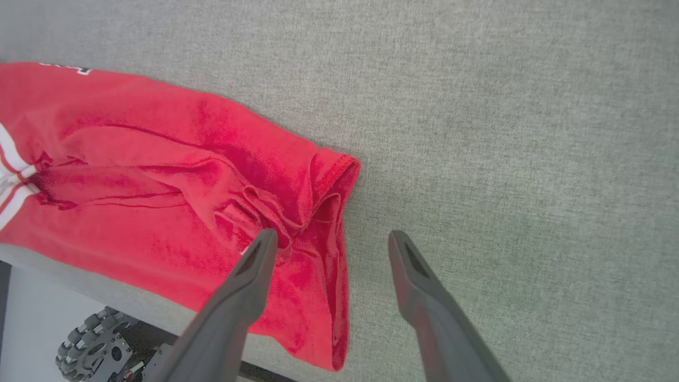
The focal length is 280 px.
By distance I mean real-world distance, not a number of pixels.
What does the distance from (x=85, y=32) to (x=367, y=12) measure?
0.23 meters

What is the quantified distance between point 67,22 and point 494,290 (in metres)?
0.37

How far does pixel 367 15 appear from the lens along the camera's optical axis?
0.15 metres

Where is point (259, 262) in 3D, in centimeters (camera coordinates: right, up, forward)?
(-2.5, -2.2, 8.6)

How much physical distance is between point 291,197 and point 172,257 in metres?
0.10

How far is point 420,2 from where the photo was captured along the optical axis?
14.7 centimetres

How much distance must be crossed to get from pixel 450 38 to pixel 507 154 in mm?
65

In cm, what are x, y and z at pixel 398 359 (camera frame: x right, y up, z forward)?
(3.2, -9.1, 15.3)

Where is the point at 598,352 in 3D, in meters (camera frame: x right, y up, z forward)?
(0.120, -0.075, 0.129)

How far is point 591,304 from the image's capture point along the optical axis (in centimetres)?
13.0

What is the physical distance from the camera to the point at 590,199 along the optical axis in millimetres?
128

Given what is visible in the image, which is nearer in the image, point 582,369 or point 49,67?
point 582,369

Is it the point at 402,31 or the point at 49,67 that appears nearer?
the point at 402,31

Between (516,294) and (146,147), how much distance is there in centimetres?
21.6

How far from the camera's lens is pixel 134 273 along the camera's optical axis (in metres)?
0.19

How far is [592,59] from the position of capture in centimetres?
12.9

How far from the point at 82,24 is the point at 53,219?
160 mm

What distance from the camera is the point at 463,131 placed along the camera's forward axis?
0.463 ft

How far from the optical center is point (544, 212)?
5.24 inches

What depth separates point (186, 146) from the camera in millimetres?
160
